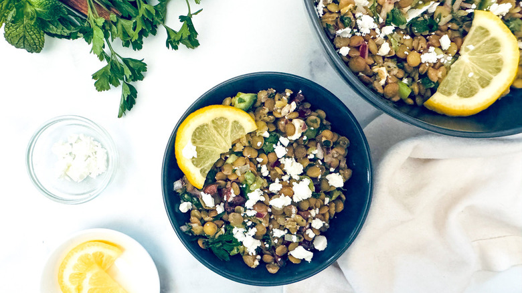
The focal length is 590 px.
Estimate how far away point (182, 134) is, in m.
0.42
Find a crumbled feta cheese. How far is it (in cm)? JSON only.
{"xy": [79, 158], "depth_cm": 48.8}
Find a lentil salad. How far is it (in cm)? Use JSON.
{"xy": [270, 185], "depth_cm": 43.0}
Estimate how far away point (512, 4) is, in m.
0.39
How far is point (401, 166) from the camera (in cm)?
45.4
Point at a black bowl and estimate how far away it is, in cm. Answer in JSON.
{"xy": [338, 223], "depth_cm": 44.0}
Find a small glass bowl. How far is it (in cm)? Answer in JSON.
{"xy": [49, 160], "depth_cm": 50.5}
